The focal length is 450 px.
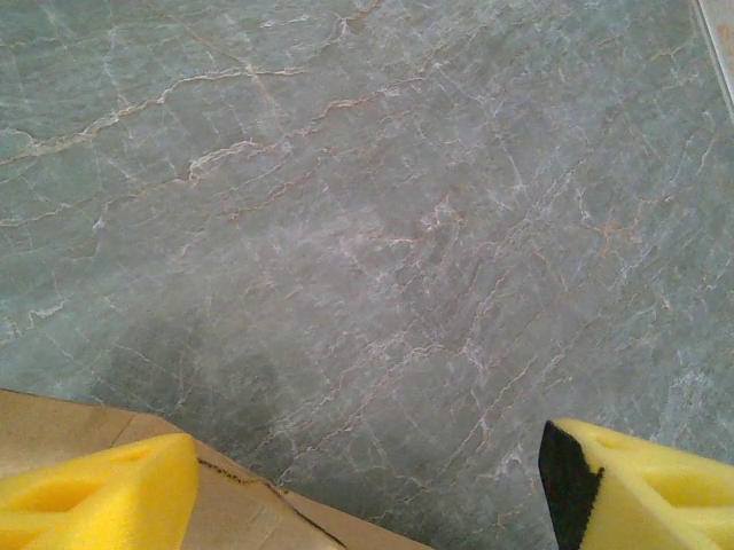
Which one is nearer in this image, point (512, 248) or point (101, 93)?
point (101, 93)

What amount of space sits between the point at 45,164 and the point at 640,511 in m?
0.241

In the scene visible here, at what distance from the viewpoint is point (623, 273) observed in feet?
1.094

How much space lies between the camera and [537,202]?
1.015 ft

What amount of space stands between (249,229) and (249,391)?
0.081 m

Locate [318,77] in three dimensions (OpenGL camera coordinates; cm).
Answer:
(-2.5, 11.4, -25.7)

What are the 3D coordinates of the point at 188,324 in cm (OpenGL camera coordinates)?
(-8.2, -2.3, -21.4)

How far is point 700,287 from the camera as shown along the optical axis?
367 millimetres

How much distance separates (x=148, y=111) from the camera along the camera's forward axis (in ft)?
0.720

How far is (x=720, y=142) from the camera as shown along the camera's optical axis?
404 mm

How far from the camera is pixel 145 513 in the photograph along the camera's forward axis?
0.074 m

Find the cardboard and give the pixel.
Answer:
[247,516]

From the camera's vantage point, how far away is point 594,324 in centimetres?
31.6

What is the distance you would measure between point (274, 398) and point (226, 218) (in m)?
0.094

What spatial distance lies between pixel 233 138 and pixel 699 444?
39.7cm

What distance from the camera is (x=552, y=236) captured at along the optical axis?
1.019 ft

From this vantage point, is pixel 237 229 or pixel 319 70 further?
pixel 319 70

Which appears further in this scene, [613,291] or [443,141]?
[613,291]
